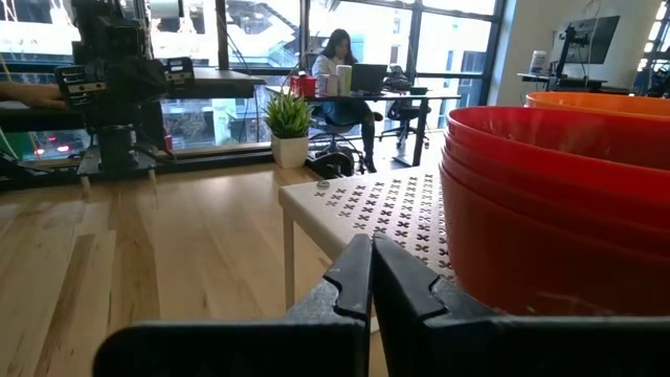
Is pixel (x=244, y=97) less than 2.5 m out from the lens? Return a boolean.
true

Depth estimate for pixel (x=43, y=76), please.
The estimated depth of pixel (x=43, y=76) from the camera is 2.71 m.

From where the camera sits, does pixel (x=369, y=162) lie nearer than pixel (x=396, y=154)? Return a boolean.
true

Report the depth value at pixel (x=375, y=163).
The camera's distance to pixel (x=375, y=163) comes out to 3.64 m.

